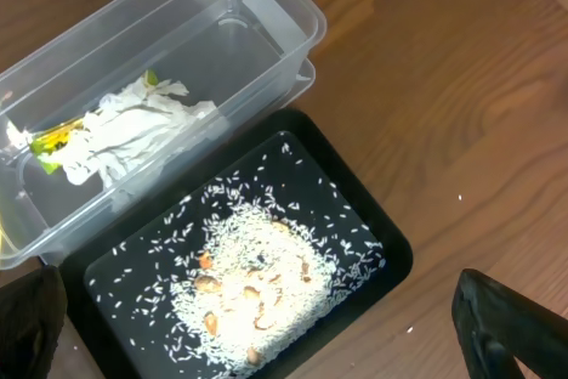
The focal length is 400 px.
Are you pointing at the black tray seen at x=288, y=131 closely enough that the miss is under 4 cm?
No
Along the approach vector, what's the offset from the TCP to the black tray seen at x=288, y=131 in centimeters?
31.2
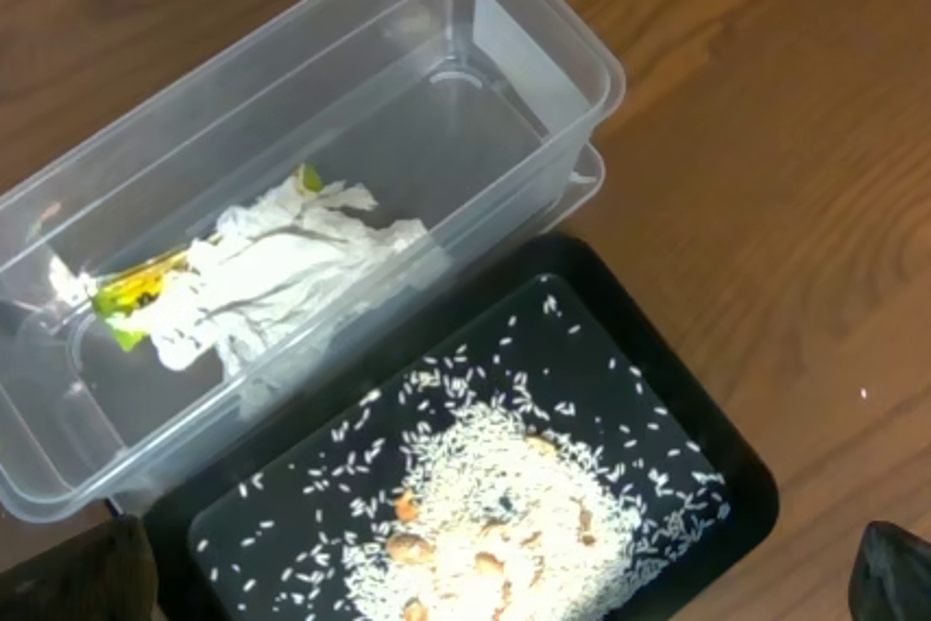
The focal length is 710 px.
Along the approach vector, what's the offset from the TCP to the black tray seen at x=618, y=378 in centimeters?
27.7
